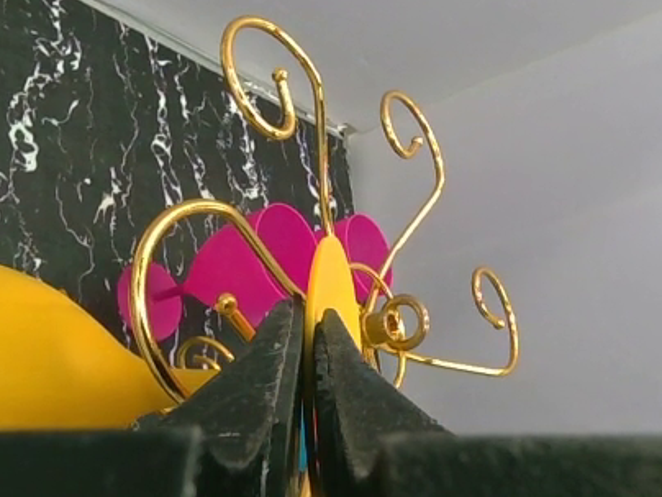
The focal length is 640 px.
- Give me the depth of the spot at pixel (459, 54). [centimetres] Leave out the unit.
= 88.2
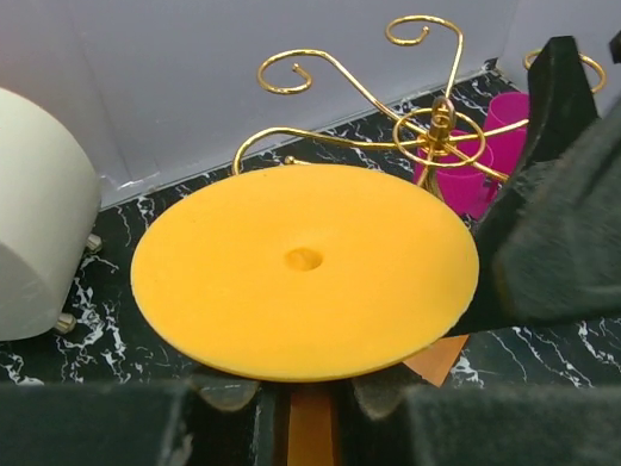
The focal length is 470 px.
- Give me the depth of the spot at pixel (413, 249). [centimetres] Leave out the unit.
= 9.9
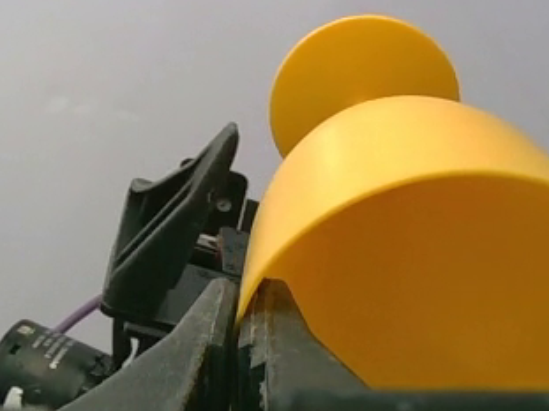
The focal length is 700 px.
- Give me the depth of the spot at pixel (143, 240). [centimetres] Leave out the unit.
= 26.7
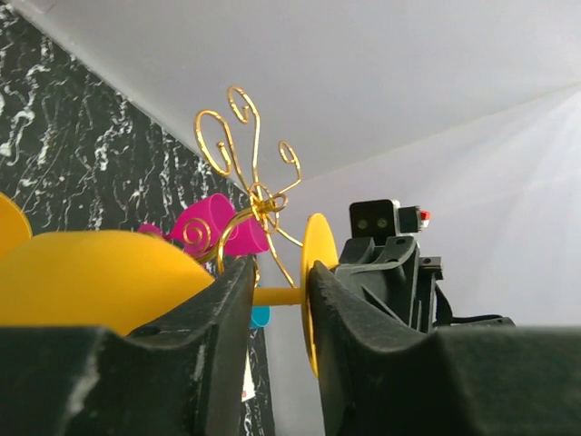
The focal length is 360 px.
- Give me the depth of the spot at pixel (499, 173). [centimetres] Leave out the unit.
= 86.0
